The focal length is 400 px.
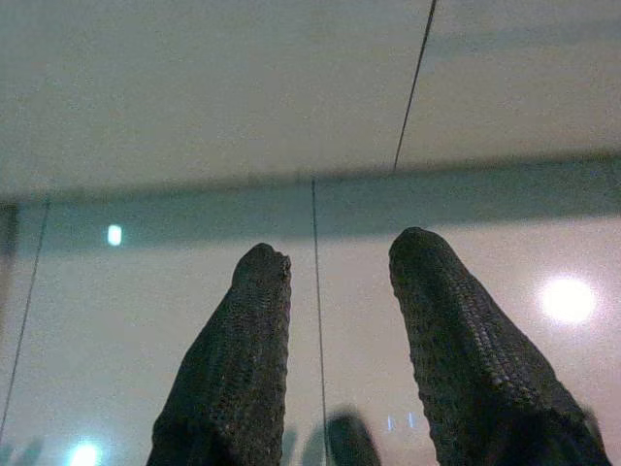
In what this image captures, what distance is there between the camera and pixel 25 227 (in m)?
0.841

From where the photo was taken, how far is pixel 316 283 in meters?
0.722

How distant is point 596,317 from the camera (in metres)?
0.661

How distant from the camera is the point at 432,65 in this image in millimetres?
464

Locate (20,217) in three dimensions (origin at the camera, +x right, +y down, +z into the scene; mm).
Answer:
(-637, -37, 850)

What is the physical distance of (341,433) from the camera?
0.630 meters

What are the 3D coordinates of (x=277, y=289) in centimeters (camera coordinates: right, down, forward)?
(-0.7, 1.1, 8.1)

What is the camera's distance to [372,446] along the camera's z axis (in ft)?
2.038

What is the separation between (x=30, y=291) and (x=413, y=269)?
919mm

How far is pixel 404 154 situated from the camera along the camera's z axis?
2.163ft

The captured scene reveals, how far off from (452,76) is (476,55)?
36 mm

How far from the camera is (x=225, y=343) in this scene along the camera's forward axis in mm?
65

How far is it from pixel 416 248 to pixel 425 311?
16 mm

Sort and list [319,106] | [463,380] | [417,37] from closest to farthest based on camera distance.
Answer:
[463,380] < [417,37] < [319,106]

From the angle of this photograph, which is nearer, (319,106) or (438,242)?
(438,242)

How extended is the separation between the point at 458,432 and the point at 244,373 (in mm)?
36

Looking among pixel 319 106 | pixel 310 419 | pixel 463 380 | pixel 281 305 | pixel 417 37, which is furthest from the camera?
pixel 310 419

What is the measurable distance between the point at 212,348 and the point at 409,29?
43.7 centimetres

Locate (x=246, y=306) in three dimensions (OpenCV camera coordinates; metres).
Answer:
(-0.012, 0.013, 0.073)

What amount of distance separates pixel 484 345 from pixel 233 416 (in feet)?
0.130

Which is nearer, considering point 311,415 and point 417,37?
point 417,37

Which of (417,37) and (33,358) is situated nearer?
(417,37)

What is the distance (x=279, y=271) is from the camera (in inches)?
3.40
